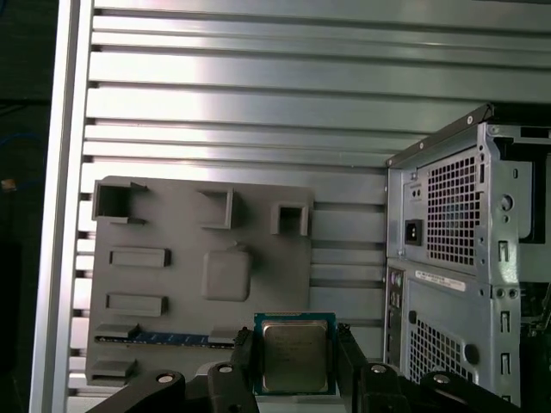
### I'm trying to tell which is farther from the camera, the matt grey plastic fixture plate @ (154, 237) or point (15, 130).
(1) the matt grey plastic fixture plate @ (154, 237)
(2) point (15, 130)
(2)

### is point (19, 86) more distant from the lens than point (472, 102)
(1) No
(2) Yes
(2)

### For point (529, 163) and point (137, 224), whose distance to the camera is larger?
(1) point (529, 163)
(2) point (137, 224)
(2)

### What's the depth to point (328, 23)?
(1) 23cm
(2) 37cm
(2)

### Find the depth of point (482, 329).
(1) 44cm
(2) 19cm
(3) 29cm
(2)

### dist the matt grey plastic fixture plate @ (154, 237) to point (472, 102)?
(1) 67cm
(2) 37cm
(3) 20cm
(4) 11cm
(2)

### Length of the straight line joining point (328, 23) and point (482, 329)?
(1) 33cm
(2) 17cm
(1)

